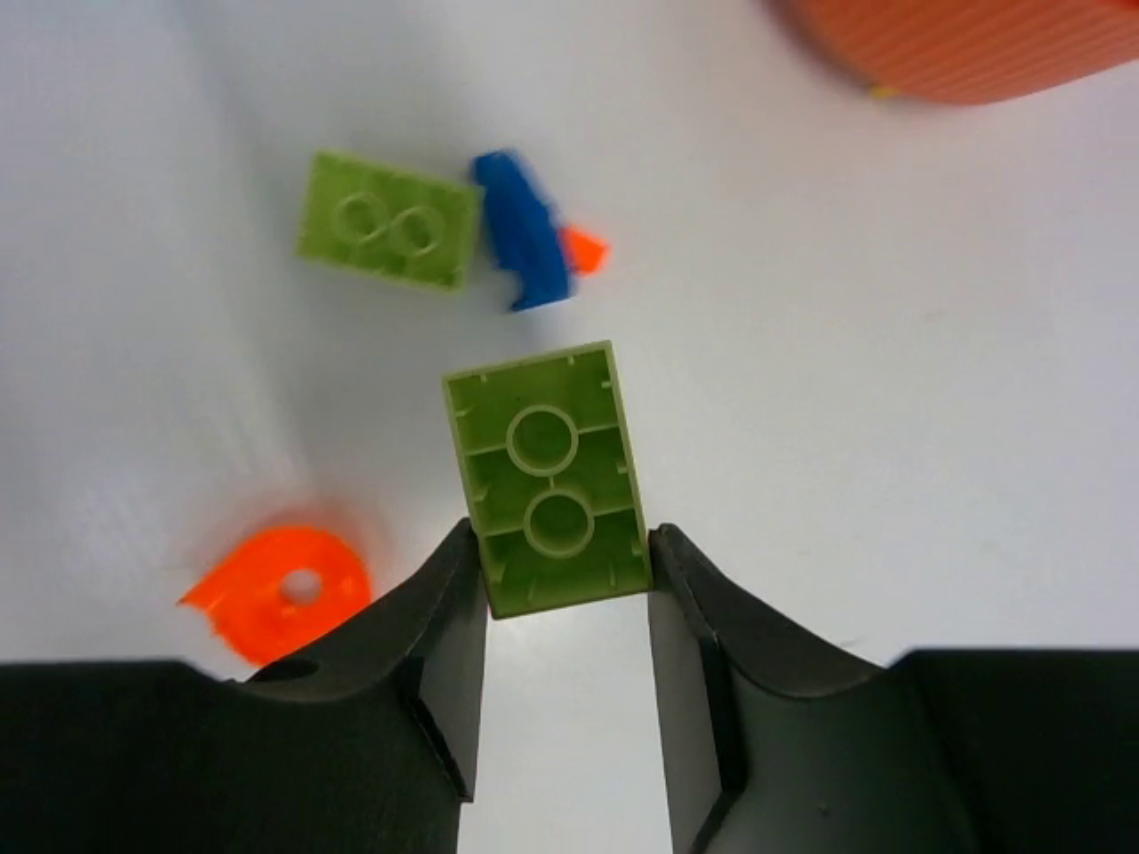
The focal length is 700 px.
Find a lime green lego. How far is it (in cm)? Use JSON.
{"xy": [536, 422], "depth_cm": 12.6}
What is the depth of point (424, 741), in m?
0.077
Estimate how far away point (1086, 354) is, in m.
0.286
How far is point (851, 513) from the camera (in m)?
0.273
